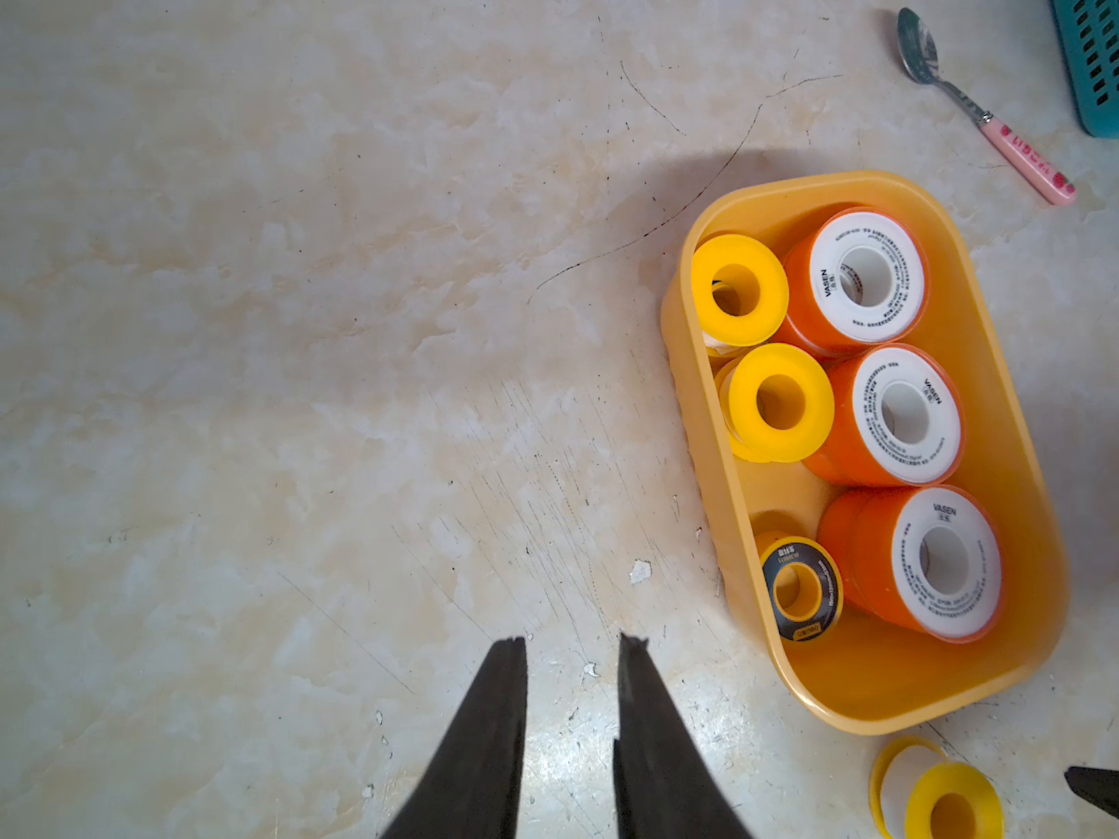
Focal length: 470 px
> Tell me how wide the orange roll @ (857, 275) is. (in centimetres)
7.4 centimeters
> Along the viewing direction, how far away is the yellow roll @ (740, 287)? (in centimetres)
25.8 centimeters
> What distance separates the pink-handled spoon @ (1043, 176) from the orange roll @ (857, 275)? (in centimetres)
20.8 centimeters
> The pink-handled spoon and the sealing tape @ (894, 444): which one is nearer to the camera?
the sealing tape
